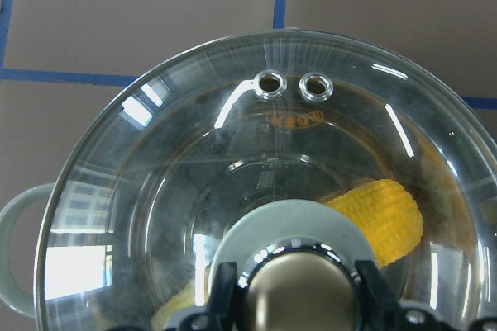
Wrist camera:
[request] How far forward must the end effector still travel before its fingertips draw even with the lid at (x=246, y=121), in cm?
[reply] About 9.1 cm along the axis.
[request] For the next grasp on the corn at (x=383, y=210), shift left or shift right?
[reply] right
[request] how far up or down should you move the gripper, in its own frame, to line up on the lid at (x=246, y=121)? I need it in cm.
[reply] The gripper's vertical error to the lid at (x=246, y=121), expressed in its own frame, is 6.4 cm up.
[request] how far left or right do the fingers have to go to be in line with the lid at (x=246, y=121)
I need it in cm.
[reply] 2.5 cm left to line up with the lid at (x=246, y=121).
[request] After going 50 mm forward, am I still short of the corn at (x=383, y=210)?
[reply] Yes.
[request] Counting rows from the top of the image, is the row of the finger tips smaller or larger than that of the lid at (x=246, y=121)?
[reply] The row number is larger for the finger tips.
